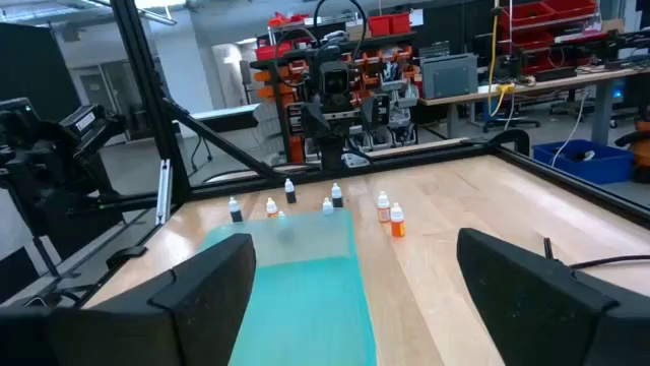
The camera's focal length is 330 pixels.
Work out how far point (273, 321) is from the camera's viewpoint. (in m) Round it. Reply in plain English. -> It's roughly 0.4m from the lens.
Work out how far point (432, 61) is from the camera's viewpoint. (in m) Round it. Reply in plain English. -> Roughly 2.1m from the viewpoint.
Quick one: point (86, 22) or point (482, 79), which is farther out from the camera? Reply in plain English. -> I think point (86, 22).
